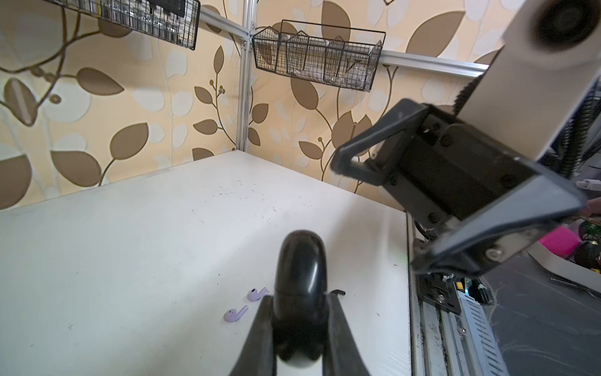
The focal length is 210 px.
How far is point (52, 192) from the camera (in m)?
0.451
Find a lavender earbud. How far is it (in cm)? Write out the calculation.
Pixel: (230, 316)
Endpoints: (223, 317), (245, 312)
Size in pixels = sqrt((245 - 223)^2 + (317 - 312)^2) = 23 px
Physical size: about 3.0 cm
Distance = focal length * physical size / size in pixels = 210 * 3.0 / 23 = 27.4 cm
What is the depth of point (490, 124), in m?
0.132
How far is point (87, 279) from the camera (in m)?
0.301
